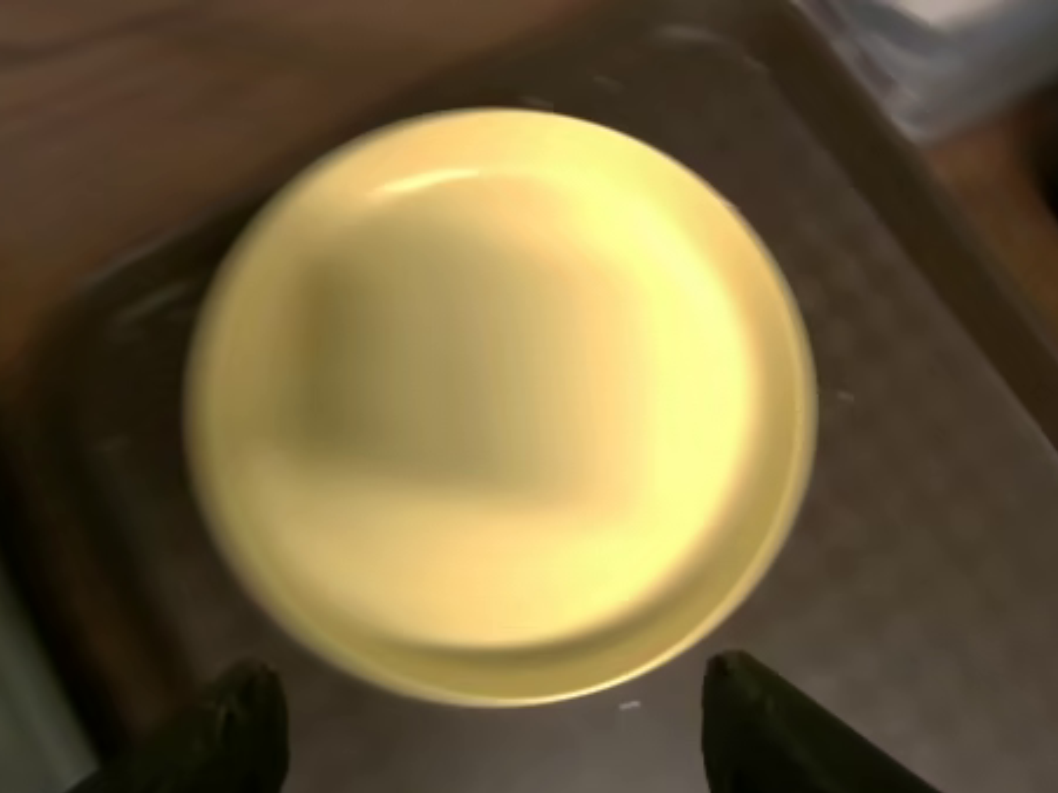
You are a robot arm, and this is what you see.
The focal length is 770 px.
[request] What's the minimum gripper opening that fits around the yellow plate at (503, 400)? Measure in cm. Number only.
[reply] 19.8
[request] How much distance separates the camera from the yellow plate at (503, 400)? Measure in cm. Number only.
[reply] 24.7
